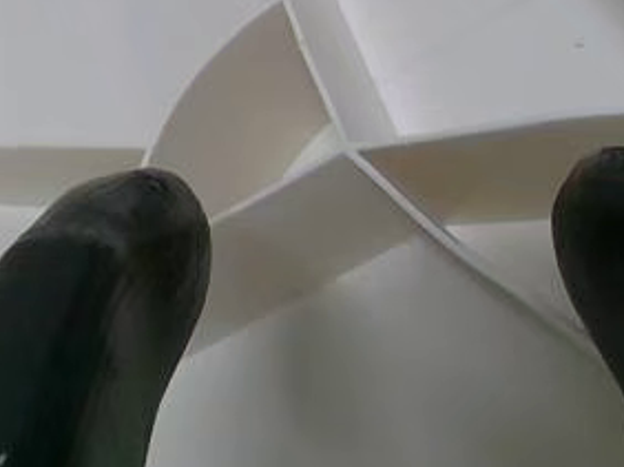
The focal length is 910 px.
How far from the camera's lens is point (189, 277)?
9.5 centimetres

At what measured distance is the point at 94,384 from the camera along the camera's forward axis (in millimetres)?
67

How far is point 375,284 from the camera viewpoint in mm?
143

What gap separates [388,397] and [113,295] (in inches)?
2.76

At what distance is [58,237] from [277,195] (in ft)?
0.222

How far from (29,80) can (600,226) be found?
0.144m

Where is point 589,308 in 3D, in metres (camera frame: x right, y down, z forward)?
(0.029, 0.008, 0.097)

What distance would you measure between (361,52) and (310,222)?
0.034 meters

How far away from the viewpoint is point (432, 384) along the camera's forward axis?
13.2 centimetres

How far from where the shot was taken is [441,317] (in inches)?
5.32

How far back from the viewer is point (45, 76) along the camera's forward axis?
0.638 ft

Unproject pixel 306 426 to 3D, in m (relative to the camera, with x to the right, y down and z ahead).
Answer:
(-0.001, 0.029, 0.140)

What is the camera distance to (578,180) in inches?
3.71

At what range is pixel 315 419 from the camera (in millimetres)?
139

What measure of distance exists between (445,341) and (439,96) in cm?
4.0

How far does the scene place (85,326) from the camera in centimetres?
6.8

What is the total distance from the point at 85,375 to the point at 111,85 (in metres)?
0.126

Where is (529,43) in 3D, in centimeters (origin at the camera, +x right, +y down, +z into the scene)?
(3.5, -3.0, 14.1)
